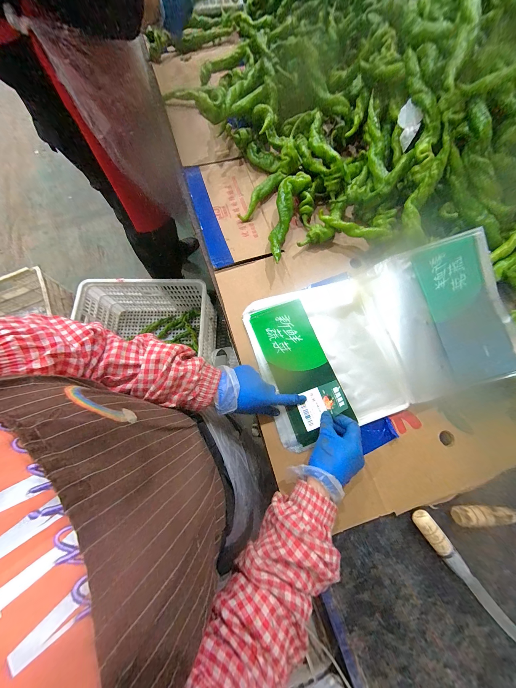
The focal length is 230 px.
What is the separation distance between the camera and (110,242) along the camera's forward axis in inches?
62.65

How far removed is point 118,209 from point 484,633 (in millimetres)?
1274

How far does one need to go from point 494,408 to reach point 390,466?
18.5 cm

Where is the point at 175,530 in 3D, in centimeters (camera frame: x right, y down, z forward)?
(-6.0, 13.5, 16.7)

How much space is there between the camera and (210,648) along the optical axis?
208 millimetres

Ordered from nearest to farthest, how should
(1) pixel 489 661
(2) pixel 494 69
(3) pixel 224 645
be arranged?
(3) pixel 224 645
(1) pixel 489 661
(2) pixel 494 69

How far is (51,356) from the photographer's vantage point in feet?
0.760

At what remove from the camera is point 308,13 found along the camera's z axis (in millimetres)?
521

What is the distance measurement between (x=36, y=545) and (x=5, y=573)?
0.041 feet

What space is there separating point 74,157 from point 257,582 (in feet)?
3.561

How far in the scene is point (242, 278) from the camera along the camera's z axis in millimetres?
471

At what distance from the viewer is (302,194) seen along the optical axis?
47.2 cm

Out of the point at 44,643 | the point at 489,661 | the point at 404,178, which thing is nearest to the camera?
the point at 44,643

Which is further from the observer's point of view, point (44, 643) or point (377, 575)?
point (377, 575)

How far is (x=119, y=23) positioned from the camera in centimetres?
50.0

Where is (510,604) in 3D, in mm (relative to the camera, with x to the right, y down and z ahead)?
(332, 342, 302)

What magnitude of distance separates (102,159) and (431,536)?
1113mm

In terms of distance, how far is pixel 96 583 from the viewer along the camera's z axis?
12.4cm

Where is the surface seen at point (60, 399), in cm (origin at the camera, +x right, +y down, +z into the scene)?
(-14.6, 4.1, 16.9)

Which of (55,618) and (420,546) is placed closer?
(55,618)

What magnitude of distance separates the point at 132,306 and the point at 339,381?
1.333 m

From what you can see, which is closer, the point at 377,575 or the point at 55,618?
the point at 55,618

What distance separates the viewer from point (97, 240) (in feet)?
5.274
